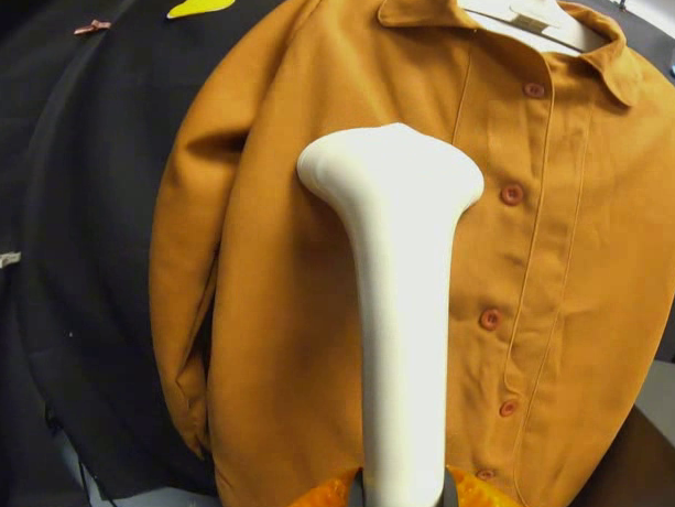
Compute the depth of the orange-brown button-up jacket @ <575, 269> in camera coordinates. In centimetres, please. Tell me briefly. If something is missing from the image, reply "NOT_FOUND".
22.1 centimetres or so.
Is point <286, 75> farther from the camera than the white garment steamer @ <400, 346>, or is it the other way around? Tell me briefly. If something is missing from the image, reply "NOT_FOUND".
Point <286, 75> is further away.
